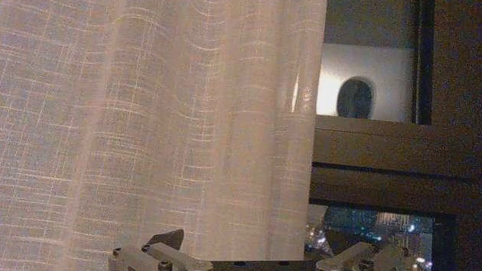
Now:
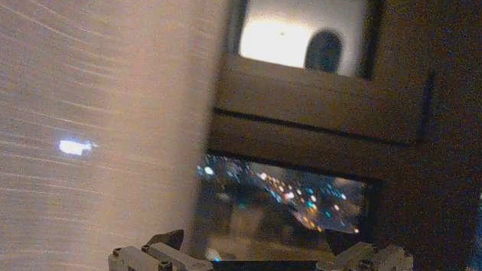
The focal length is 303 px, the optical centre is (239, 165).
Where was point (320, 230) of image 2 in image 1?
hidden
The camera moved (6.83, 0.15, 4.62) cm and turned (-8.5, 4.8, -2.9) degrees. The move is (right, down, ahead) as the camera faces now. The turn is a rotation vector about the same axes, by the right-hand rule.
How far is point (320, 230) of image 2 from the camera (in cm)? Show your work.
Match in image 1: hidden, so can't triangulate
Estimated depth ≈ 40.5 cm
